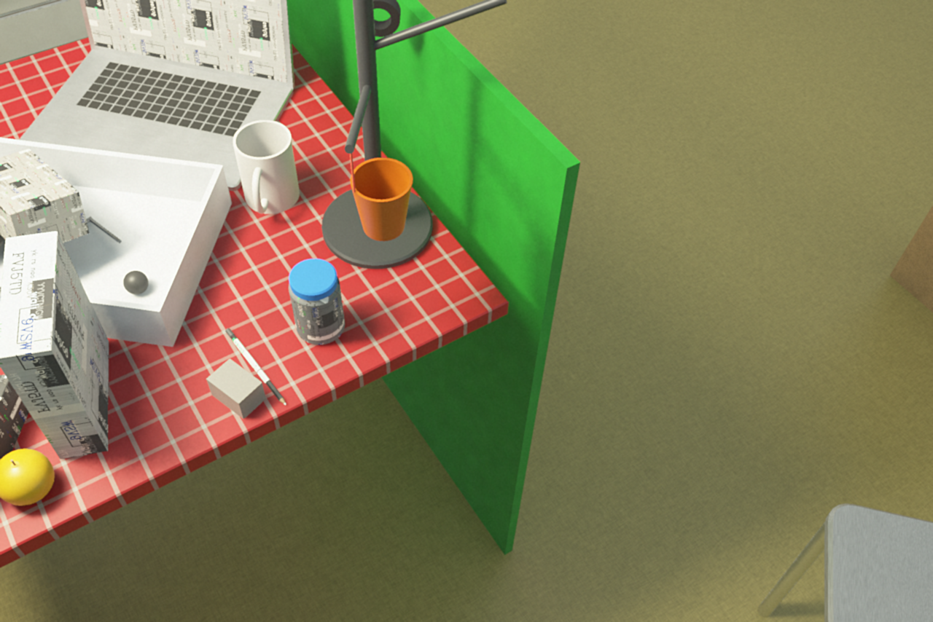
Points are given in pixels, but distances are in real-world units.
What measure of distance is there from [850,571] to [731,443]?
2.218 ft

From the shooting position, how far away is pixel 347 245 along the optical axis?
4.260 ft

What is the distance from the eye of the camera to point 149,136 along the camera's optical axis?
1423 mm

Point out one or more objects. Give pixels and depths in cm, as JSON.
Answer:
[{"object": "cup", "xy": [382, 186], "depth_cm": 109.8}, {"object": "hex key", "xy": [103, 229], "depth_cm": 131.0}]

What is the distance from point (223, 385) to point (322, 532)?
0.978 metres

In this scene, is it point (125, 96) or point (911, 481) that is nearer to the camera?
point (125, 96)

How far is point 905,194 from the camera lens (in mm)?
2715

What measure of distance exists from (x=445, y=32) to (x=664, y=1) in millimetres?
2248

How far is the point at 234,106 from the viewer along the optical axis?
1469mm

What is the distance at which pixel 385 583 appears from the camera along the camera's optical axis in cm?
195.8

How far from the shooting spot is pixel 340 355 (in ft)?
3.945

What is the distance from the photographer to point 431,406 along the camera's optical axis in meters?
2.003

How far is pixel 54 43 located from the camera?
2.968m

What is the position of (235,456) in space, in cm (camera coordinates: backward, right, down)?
(-212.8, -52.6, 33.2)

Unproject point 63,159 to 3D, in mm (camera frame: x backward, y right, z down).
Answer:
(-1325, -572, -216)

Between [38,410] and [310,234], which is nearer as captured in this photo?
[38,410]

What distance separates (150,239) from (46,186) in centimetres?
16.1
